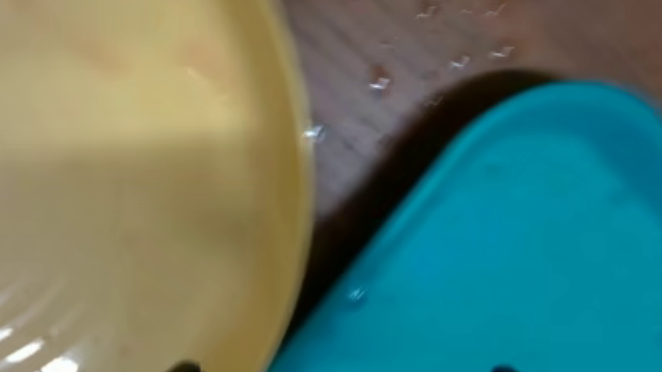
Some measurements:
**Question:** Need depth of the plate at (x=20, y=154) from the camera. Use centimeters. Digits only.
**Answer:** 12.3

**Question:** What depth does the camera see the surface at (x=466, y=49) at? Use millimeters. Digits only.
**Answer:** 148

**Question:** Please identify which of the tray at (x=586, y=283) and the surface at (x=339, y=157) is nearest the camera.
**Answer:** surface at (x=339, y=157)

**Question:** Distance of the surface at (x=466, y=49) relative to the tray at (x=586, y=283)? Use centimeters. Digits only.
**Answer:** 8.8

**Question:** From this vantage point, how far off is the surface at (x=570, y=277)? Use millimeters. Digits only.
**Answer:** 168

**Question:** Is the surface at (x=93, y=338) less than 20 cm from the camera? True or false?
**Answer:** true

